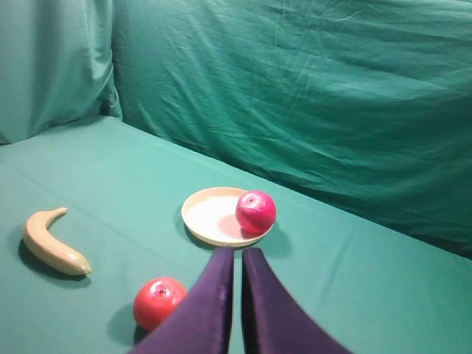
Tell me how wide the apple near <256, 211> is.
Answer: 8 centimetres
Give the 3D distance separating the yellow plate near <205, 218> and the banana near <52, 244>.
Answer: 27 centimetres
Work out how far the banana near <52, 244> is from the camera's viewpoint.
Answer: 59 centimetres
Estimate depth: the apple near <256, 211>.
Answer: 66 centimetres
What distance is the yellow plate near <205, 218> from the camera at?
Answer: 73 centimetres
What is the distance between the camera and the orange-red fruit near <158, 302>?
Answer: 48 centimetres
